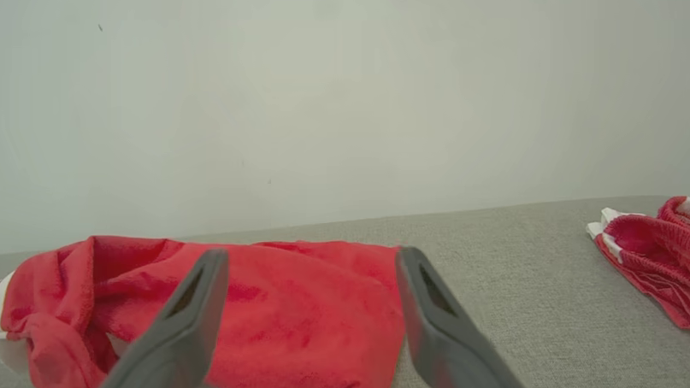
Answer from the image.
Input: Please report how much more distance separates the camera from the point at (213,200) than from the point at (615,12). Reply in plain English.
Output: About 113 mm.
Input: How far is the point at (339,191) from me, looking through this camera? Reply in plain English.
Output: 626 mm or so.
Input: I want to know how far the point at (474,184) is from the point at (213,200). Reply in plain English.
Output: My estimate is 391 mm.
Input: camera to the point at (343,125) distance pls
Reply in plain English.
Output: Approximately 596 mm.
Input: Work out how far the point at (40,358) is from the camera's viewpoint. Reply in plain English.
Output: It's 184 mm away.
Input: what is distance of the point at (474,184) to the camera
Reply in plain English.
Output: It's roughly 607 mm from the lens.
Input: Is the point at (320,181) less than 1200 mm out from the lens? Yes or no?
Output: Yes.
